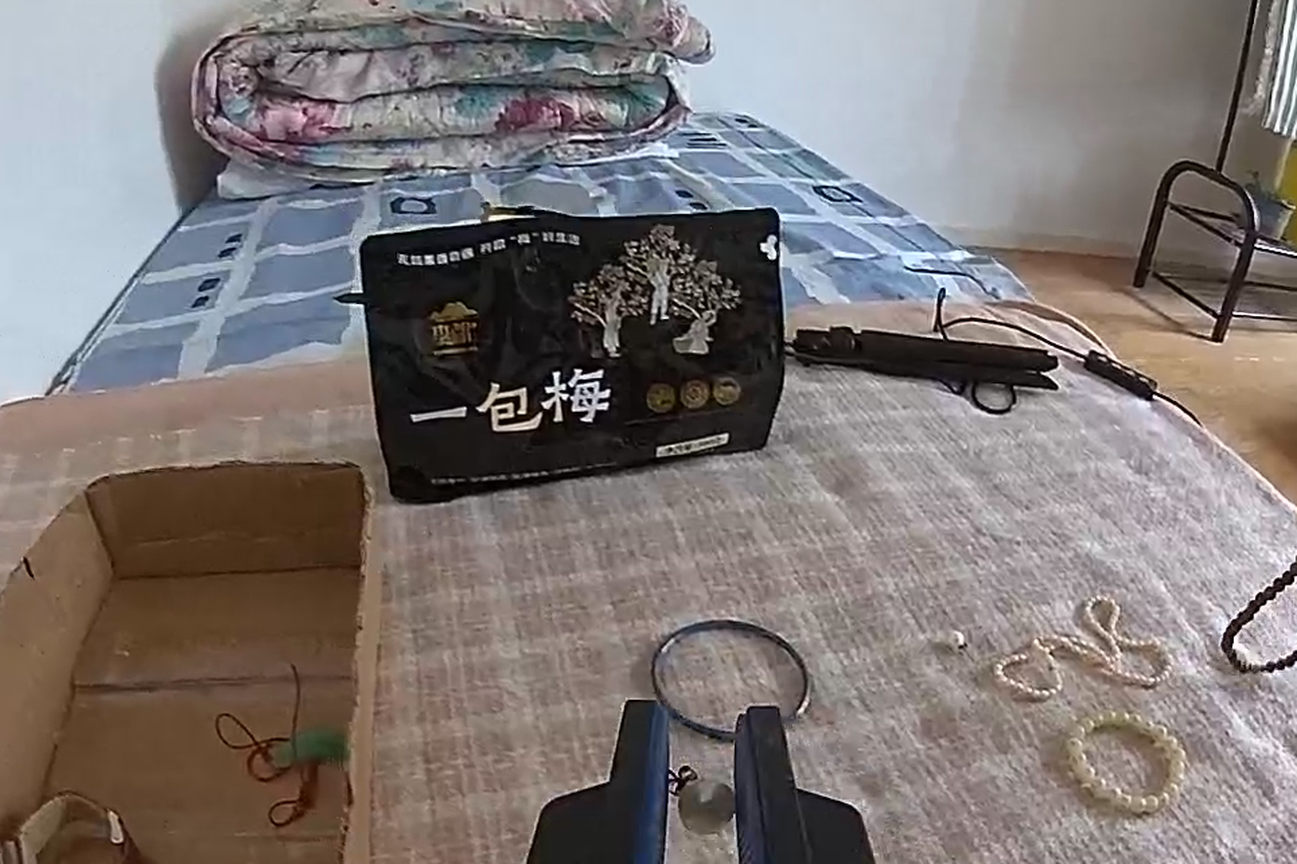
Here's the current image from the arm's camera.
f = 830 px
**Question:** Can you estimate how far the black snack bag at (529, 346) is from the cardboard box at (178, 595), in inches? Reply in plain English.
**Answer:** Looks like 9 inches.

**Question:** Can you tell me whether the black snack bag at (529, 346) or the cardboard box at (178, 595) is closer to the camera? Reply in plain English.
**Answer:** It looks like the cardboard box is nearer.

**Question:** need width of the black snack bag at (529, 346)
Measure in inches. Reply in plain English.
**Answer:** Approximately 6 inches.

